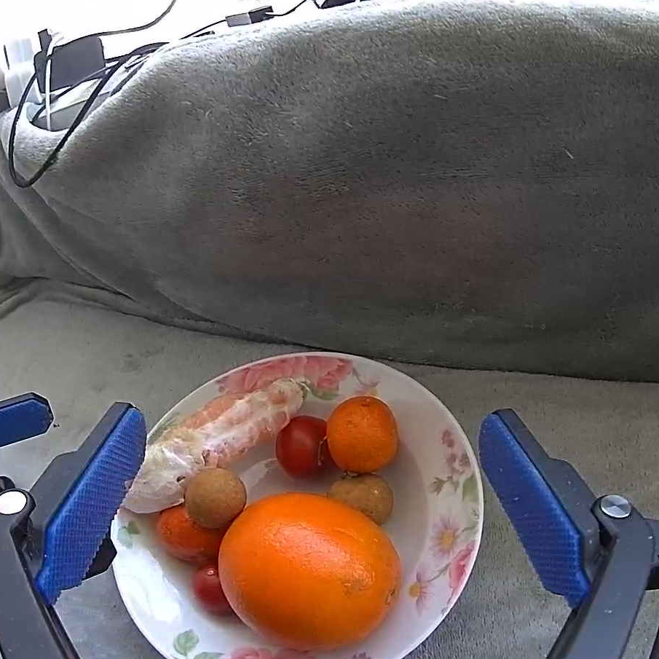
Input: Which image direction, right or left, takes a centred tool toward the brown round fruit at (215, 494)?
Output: left
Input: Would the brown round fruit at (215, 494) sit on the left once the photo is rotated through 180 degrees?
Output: no
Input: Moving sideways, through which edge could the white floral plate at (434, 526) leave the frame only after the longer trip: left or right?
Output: left
